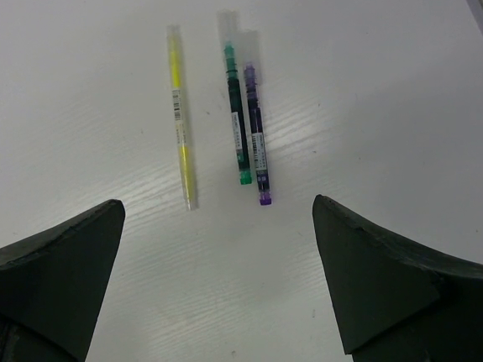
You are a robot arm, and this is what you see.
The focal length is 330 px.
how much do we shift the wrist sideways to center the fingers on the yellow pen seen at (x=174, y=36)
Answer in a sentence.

For the fingers to line up with the yellow pen seen at (x=174, y=36), the hand should shift 4.0 cm to the left.

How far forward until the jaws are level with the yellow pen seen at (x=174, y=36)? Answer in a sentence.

The approach depth from the fingertips to the yellow pen seen at (x=174, y=36) is about 17.6 cm.

